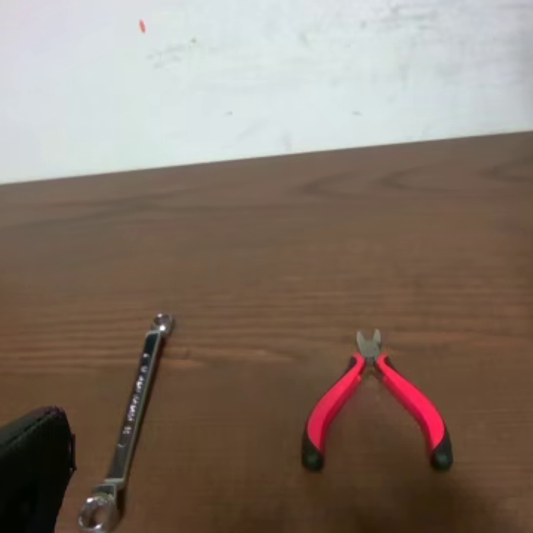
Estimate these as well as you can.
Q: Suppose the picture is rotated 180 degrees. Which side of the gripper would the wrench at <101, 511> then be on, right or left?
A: right
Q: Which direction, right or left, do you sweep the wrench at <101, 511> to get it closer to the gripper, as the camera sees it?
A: right
